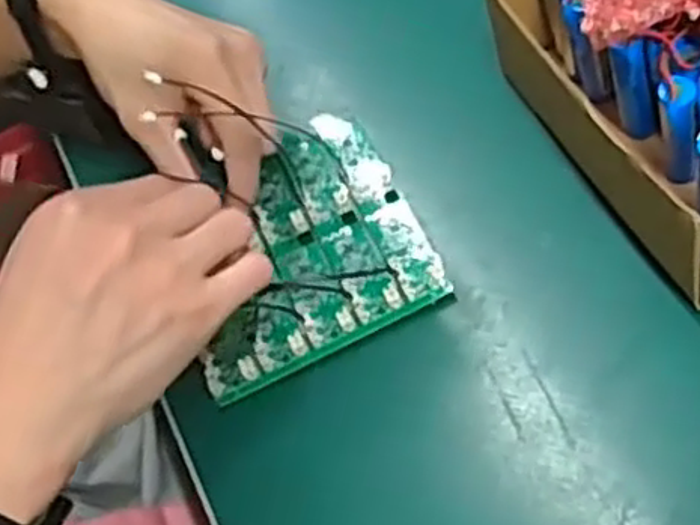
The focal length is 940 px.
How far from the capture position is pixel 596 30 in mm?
430

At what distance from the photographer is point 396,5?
2.226ft

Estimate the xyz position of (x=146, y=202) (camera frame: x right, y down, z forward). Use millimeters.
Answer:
(-79, -25, 421)

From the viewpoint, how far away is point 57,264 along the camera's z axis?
40.3 centimetres

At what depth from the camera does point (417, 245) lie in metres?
0.483

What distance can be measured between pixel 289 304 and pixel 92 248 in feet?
0.346

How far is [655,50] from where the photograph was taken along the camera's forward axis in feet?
1.433

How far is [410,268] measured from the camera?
47.5cm

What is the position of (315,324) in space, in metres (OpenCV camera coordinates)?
(-0.013, 0.029, 0.472)

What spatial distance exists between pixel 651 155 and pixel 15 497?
1.062 ft

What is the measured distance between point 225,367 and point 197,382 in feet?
0.044

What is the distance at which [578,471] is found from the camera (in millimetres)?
439

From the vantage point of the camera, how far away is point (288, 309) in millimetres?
480

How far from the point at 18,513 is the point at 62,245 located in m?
0.099

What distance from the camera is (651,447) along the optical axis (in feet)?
1.395

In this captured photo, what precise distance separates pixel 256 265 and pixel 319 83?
30.8 cm

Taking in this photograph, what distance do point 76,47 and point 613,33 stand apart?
286mm

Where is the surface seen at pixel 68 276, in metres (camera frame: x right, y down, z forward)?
(-0.103, 0.004, 0.403)
